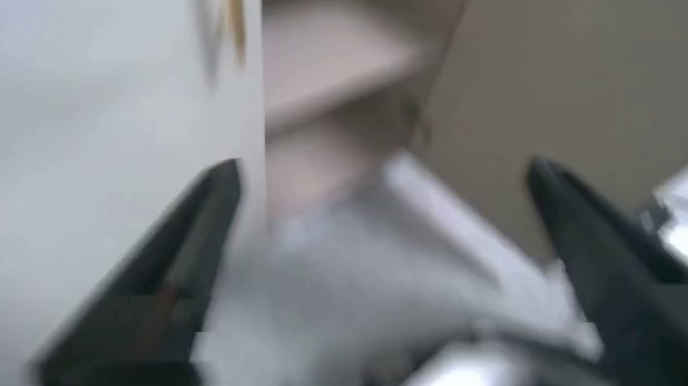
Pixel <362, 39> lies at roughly 69 centimeters from the camera.
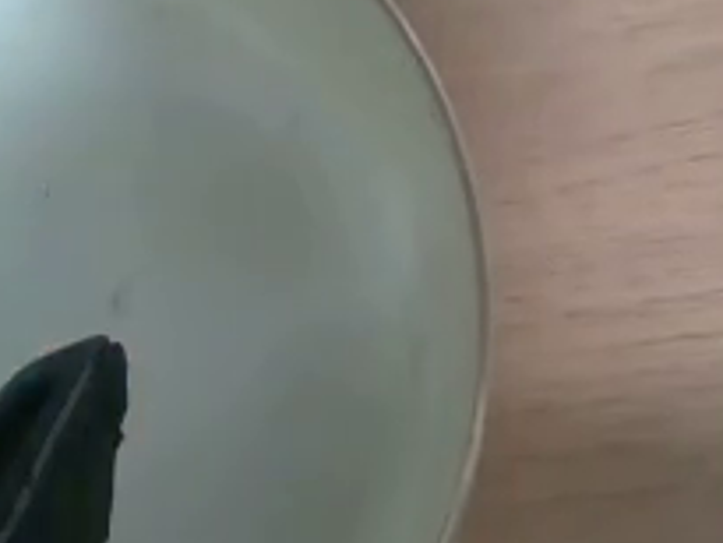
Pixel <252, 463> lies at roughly 16 centimeters from the camera.
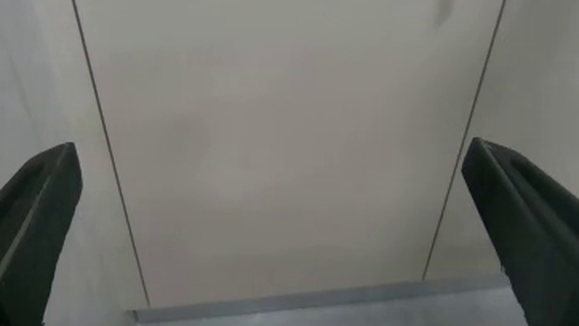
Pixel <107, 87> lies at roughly 50 centimeters from the camera.
